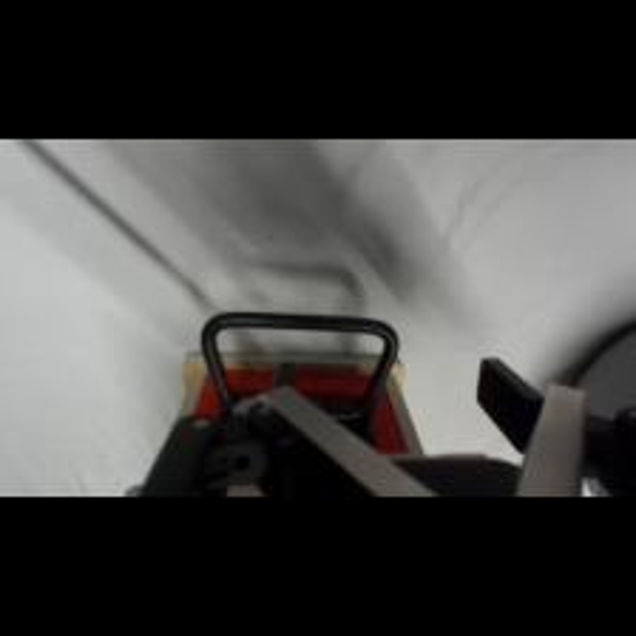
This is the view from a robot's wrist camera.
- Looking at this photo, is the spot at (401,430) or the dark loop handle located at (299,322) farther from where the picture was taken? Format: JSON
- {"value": "spot at (401,430)"}
